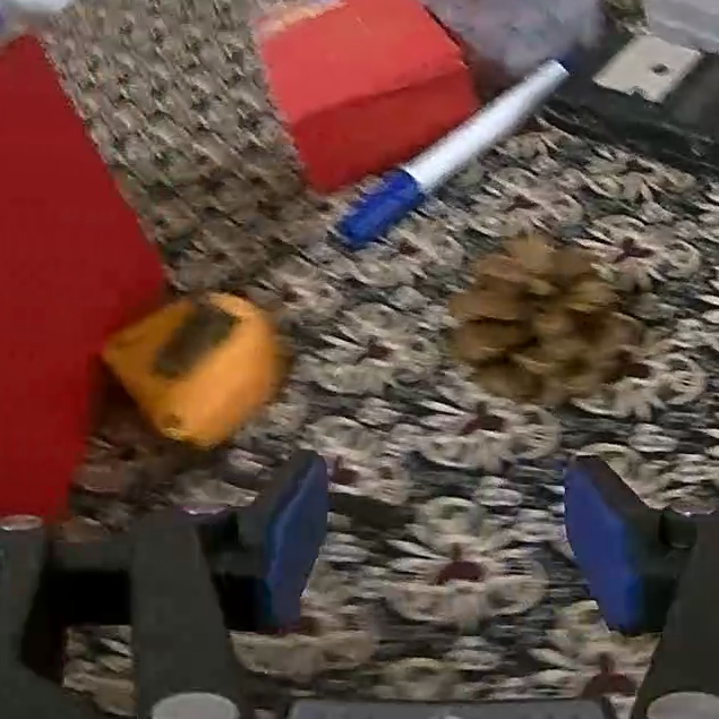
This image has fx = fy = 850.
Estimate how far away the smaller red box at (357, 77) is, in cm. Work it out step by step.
Actual span ≈ 8.1 cm
Edges: (276, 110), (453, 39)
Apparent span = √((453 - 276)² + (110 - 39)²) = 191 px
Depth = focal length · actual span / apparent span = 850 · 8.1 / 191 = 36.0 cm
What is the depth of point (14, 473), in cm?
25.5
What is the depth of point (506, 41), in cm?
37.5
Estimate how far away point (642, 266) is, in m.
0.292
